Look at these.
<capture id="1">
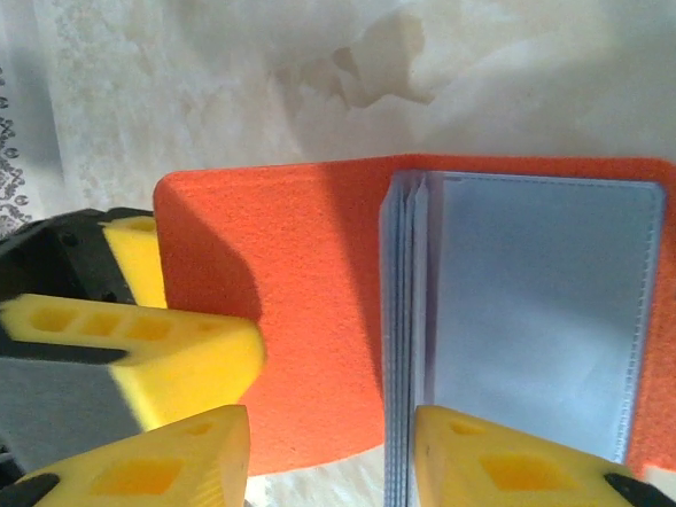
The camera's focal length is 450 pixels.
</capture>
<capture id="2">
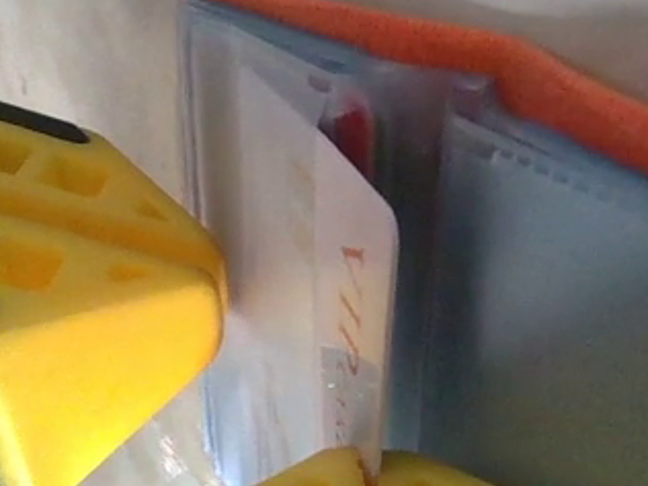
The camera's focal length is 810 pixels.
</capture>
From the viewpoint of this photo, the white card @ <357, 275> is 9 centimetres away.
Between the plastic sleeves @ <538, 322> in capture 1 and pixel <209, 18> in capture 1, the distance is 20 centimetres.
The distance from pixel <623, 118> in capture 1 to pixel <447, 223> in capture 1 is 5 centimetres.
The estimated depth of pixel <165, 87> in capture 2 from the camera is 16 centimetres.
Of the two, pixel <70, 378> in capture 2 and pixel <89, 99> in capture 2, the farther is pixel <89, 99> in capture 2.
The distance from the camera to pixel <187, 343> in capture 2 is 12 centimetres.
